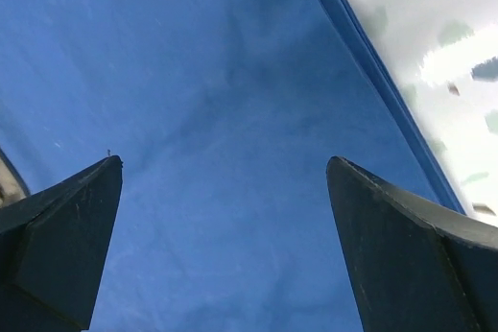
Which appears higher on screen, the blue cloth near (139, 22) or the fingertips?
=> the blue cloth near (139, 22)
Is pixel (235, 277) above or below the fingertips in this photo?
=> below
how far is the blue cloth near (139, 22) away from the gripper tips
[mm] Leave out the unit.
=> 105
